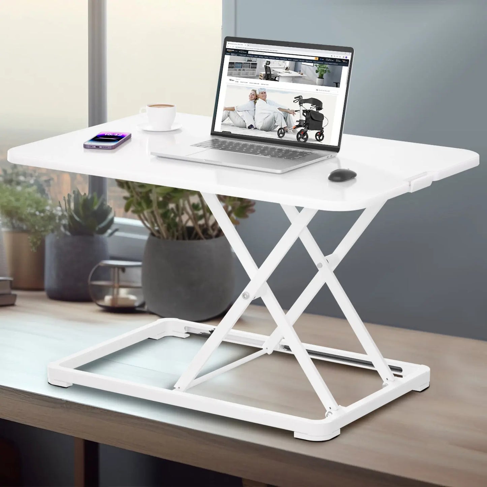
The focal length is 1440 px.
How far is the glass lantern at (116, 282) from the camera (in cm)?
476.0
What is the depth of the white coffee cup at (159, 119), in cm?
355.2
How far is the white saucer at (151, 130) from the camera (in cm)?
358.9
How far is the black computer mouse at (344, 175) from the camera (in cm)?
280.5
